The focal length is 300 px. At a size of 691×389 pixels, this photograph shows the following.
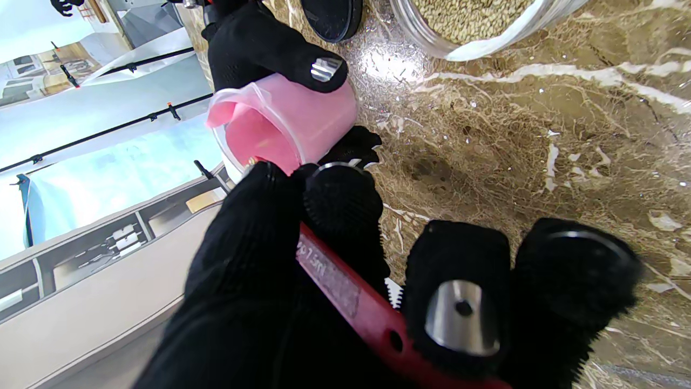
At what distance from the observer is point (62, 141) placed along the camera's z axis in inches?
82.47

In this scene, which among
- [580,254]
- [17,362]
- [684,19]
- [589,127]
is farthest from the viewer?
[17,362]

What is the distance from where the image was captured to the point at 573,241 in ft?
0.20

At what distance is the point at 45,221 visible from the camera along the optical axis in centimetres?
260.9

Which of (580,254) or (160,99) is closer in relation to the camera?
(580,254)

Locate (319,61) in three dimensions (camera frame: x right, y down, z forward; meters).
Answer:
(-0.014, -0.063, 0.134)

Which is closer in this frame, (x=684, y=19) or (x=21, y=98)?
(x=684, y=19)

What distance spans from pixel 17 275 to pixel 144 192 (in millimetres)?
2171

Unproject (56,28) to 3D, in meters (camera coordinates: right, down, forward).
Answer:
(-1.902, -1.101, 1.871)

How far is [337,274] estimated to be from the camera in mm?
80

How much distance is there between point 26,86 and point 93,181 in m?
0.98

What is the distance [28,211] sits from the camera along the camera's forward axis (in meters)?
2.56

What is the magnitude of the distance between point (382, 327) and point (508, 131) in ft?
0.72

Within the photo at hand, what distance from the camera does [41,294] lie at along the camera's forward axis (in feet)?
2.40

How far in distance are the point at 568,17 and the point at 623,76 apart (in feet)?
0.15

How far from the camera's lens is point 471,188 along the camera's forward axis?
29.2 cm

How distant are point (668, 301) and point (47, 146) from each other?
306.4 centimetres

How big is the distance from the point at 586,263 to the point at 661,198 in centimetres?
19.2

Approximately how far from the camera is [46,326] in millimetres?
661

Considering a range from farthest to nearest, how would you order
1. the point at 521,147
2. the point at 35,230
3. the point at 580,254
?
the point at 35,230
the point at 521,147
the point at 580,254

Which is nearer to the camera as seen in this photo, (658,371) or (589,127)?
(589,127)

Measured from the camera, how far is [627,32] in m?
0.15

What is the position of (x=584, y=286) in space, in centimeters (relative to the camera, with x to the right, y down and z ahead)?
(4.8, 1.8, 6.0)
